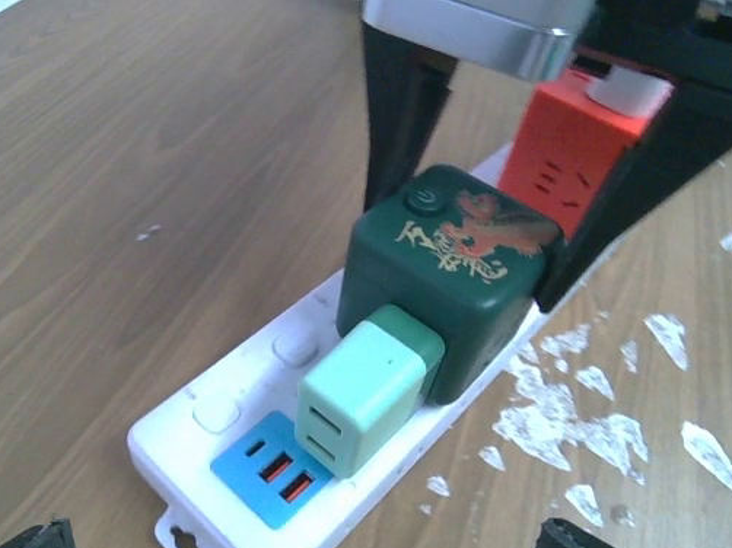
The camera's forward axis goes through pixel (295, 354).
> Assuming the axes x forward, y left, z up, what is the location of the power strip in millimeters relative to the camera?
(196, 41, -30)
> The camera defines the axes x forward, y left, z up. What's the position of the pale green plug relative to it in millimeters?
(167, -22, -9)
